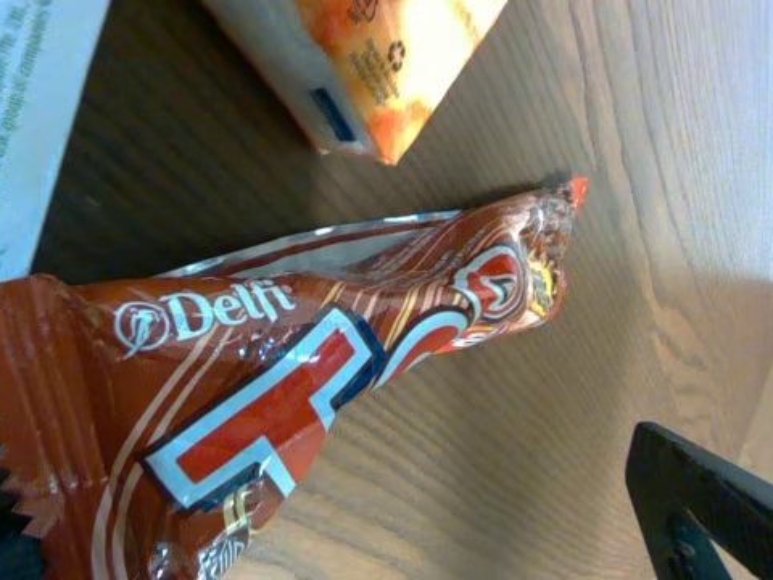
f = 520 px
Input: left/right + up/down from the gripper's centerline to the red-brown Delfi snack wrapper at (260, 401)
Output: Left: 0.014 m, up: 0.027 m.
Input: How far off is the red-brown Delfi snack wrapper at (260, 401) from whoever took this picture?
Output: Approx. 0.072 m.
